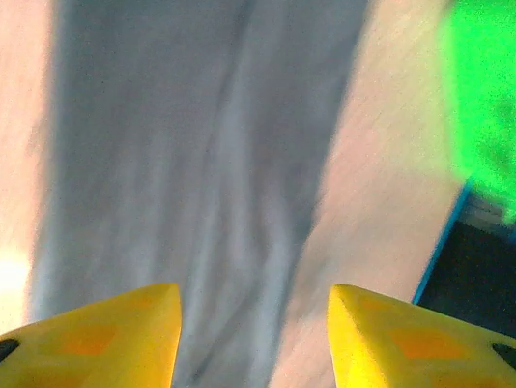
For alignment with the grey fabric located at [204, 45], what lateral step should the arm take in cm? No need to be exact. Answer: 3 centimetres to the left.
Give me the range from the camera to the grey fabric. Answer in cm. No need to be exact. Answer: ~22 centimetres.
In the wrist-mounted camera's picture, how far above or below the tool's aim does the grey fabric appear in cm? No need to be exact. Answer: 3 centimetres up.
